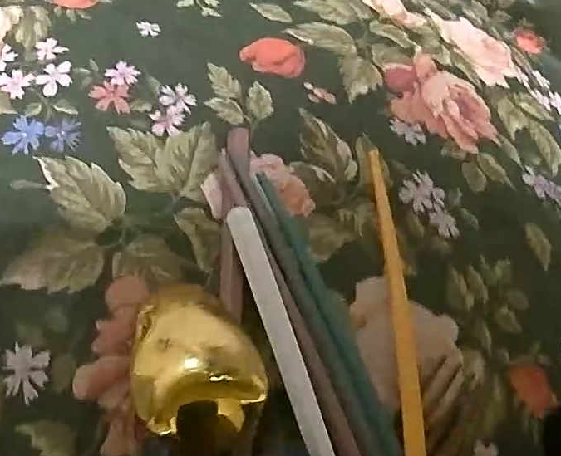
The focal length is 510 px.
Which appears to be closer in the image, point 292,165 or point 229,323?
point 229,323

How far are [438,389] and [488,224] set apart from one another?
0.225 feet

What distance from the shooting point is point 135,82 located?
0.175 metres

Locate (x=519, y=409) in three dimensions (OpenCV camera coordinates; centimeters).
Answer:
(7.9, 5.4, 14.5)

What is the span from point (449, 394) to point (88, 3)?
20.2cm

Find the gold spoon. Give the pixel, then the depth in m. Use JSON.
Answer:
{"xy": [194, 365], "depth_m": 0.112}

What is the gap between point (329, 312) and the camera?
143 millimetres

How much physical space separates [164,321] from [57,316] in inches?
1.20

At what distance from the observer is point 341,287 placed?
0.504 feet

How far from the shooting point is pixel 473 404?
14.3 centimetres

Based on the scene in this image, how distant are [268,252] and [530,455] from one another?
10.6cm

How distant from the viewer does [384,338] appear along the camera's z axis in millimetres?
148

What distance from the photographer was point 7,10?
0.584 feet

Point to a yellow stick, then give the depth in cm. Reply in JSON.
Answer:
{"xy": [404, 356], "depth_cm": 13.8}

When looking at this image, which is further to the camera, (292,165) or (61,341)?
(292,165)

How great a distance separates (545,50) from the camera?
0.936 ft

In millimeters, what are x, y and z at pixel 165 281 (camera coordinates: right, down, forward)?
(-32, 15, 140)

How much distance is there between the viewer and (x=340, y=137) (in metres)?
0.185

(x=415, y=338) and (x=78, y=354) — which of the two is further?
(x=415, y=338)
